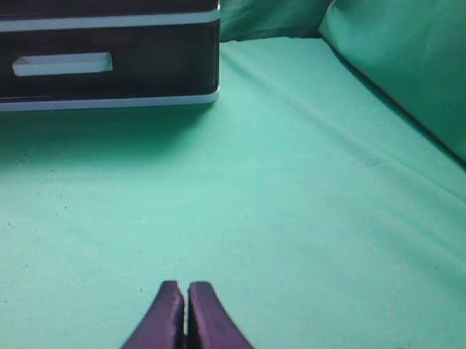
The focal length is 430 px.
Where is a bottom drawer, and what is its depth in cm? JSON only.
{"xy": [150, 65], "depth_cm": 46.5}
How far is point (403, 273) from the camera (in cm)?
27.9
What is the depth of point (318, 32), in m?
0.642
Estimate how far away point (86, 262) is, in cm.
30.3
